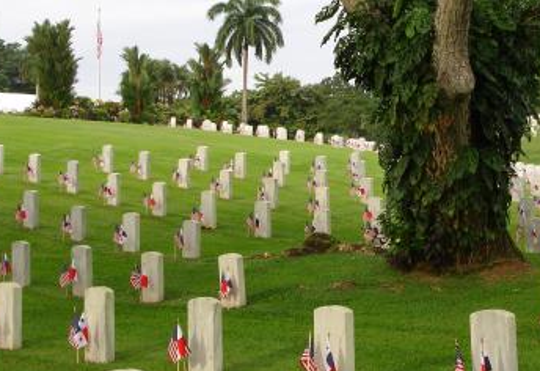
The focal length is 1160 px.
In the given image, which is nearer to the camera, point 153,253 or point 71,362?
point 71,362

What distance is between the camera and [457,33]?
1437 centimetres

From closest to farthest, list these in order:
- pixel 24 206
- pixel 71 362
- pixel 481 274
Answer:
pixel 71 362 < pixel 481 274 < pixel 24 206

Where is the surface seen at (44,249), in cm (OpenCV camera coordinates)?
(-415, 117, 2175)

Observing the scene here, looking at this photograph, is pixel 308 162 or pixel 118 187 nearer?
pixel 118 187

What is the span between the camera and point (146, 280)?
16098 millimetres

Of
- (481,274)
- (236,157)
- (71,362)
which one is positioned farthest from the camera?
(236,157)

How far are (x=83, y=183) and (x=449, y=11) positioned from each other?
1787 centimetres

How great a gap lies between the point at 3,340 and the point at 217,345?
3.35 metres

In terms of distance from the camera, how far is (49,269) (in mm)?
19562

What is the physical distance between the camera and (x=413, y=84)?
1527 cm

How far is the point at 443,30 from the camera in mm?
14415

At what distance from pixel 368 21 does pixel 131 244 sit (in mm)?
7354

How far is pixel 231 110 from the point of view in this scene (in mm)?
67334

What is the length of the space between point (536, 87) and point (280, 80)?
57.4 metres

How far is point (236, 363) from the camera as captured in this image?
12.3 m

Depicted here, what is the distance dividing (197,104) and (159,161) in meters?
28.3

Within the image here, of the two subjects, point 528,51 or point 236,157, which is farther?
point 236,157

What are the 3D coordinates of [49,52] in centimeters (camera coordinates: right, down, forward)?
(-1086, -656, 5759)

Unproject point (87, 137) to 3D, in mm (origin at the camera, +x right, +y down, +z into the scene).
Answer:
(-6016, -1590, 38543)

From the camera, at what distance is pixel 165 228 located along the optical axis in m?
24.4

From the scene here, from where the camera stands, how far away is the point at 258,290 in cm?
1616

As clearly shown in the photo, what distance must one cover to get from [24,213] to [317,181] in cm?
878
